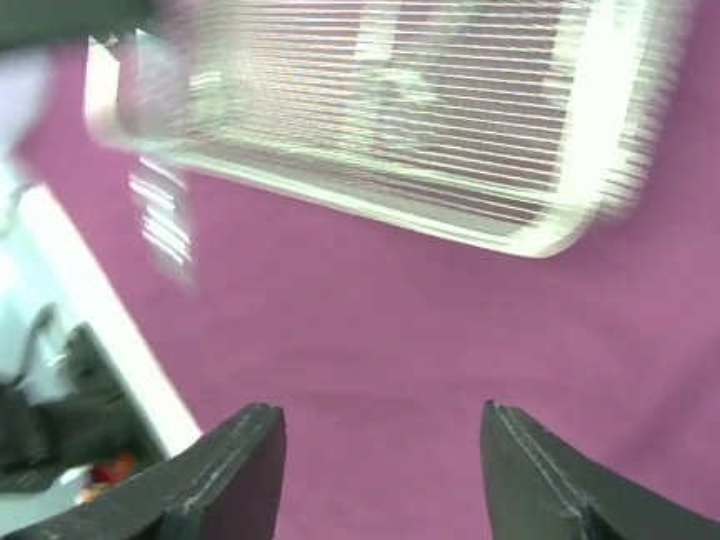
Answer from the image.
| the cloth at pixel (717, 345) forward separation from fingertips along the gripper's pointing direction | 0.087 m |
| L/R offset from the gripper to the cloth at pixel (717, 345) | Right 0.142 m |
